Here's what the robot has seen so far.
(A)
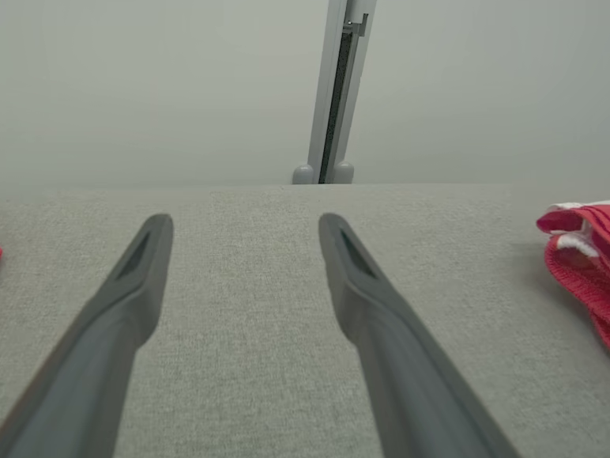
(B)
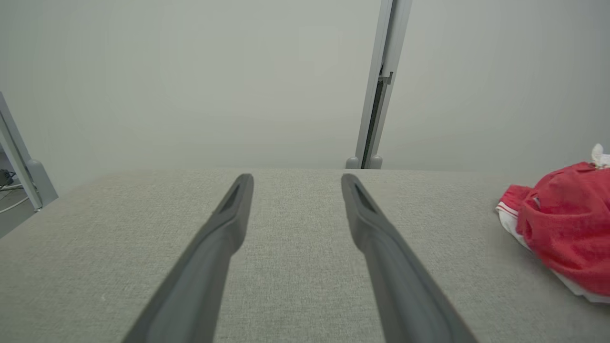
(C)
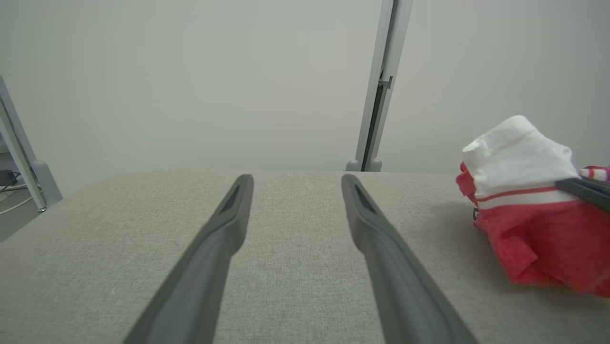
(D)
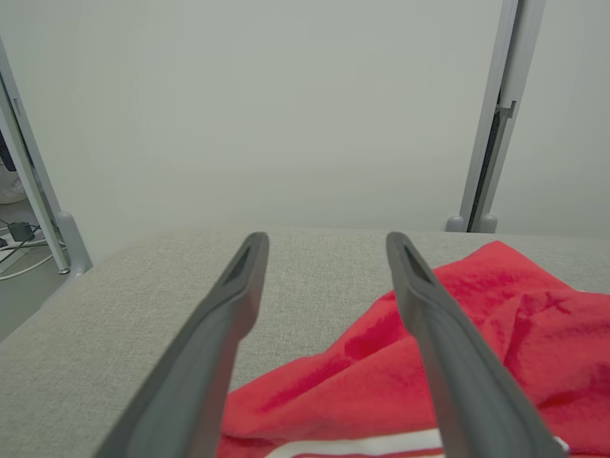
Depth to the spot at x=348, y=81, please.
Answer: I'd estimate 0.622 meters.
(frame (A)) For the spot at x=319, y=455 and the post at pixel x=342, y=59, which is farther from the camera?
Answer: The post at pixel x=342, y=59 is more distant.
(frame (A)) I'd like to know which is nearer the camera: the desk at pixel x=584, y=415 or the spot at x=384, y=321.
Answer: Going with the spot at x=384, y=321.
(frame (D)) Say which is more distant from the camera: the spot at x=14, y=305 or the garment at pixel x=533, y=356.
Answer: The more distant is the spot at x=14, y=305.
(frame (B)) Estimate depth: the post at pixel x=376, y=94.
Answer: Around 0.694 meters.
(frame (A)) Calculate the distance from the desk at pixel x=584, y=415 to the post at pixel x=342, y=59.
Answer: approx 0.616 meters
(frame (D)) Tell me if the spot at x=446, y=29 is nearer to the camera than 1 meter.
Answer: yep
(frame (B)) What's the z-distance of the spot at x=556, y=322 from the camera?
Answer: Depth: 0.183 meters.
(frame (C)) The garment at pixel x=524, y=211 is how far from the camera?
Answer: About 0.192 meters.
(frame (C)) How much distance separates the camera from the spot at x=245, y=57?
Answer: The depth is 0.599 meters.
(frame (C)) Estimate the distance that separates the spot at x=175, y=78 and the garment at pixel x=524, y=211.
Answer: Just about 0.746 meters.
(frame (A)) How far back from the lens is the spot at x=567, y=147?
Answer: It's about 0.868 meters away.
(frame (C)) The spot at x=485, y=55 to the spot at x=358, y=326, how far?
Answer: Just about 0.818 meters.
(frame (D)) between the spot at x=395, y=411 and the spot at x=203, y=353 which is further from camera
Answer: The spot at x=395, y=411.
